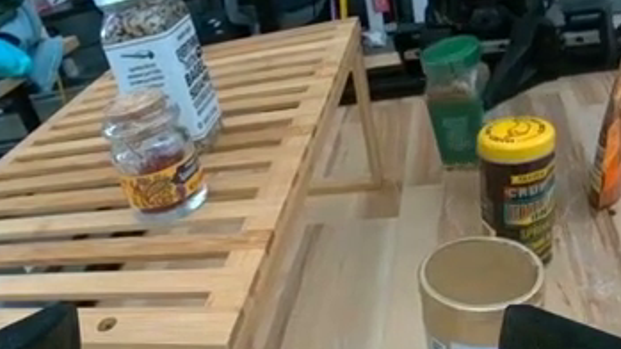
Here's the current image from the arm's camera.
Between the spot at (x=340, y=173) and the spot at (x=520, y=66), what's closest to the camera?
The spot at (x=520, y=66)

Could you tell me how far apart the spot at (x=520, y=66) and the spot at (x=616, y=203) really are in inches?
5.7 inches

What depth does the camera see the spot at (x=595, y=178) at in inches?
19.9 inches

Give me the depth of the spot at (x=616, y=203). Answer in inches.
20.4 inches

Work out how far the spot at (x=24, y=230) is from the camera's viewpoint. Answer in inches.
12.2 inches

